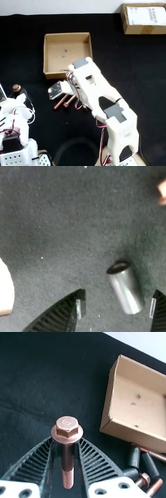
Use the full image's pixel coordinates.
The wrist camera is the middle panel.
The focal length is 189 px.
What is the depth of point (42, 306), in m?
0.203
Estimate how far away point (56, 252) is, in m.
0.164
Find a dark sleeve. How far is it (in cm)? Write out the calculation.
Pixel: (124, 287)
Edges: (116, 261), (137, 312)
Span in pixels = sqrt((137 - 116)**2 + (312 - 261)**2) = 55 px
Actual span ~ 4.9 cm
Distance = focal length * actual span / span in pixels = 189 * 4.9 / 55 = 16.8 cm
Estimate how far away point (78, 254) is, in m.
0.159
